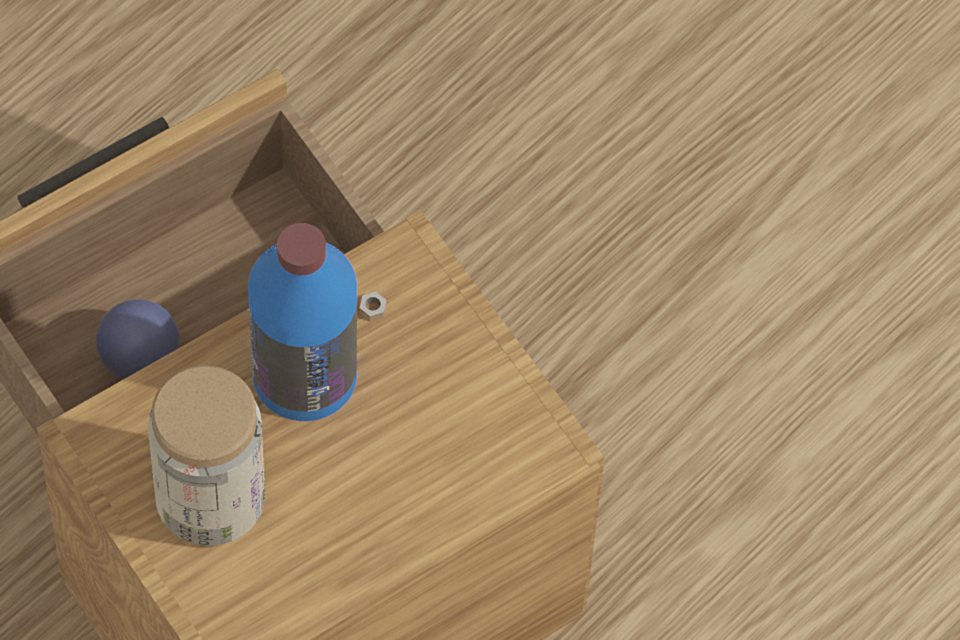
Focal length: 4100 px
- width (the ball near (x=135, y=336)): 5 centimeters.
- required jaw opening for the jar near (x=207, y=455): 7 centimeters.
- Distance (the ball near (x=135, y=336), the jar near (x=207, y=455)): 27 centimeters.
